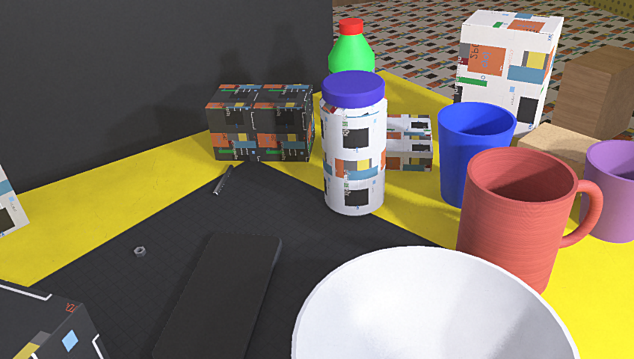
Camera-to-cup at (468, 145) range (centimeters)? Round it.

about 46 centimeters

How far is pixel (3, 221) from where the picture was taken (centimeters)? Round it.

about 51 centimeters

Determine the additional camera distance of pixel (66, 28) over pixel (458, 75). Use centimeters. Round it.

about 11 centimeters

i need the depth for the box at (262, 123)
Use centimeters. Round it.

about 58 centimeters

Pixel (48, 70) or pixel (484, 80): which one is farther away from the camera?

pixel (48, 70)

